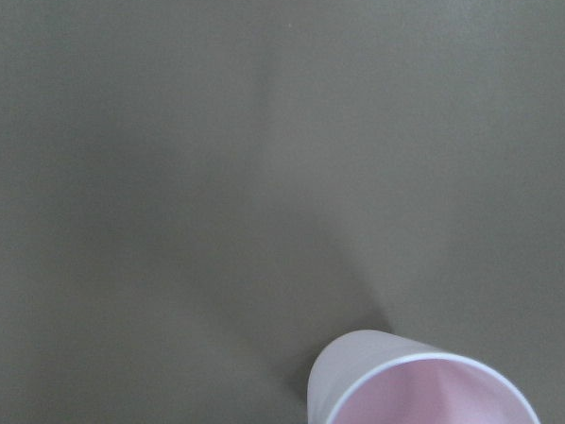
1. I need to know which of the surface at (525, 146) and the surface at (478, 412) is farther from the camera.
surface at (525, 146)
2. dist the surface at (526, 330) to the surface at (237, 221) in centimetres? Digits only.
16.1
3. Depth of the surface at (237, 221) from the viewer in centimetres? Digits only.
21.9
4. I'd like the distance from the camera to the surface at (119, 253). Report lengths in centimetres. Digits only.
21.5
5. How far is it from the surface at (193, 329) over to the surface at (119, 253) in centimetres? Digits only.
5.2
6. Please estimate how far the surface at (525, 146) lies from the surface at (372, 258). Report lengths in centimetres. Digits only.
10.1
